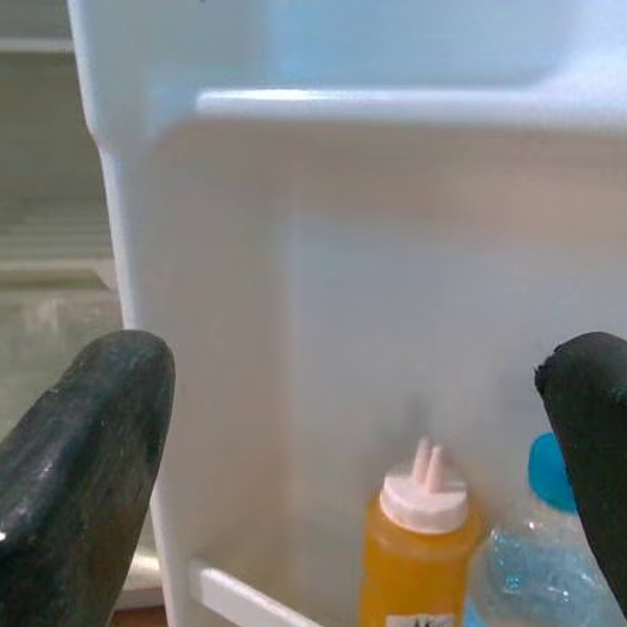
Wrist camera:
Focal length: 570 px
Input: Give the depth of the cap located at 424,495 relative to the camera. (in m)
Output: 0.220 metres.
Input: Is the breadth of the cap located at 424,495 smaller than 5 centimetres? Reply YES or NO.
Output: YES.
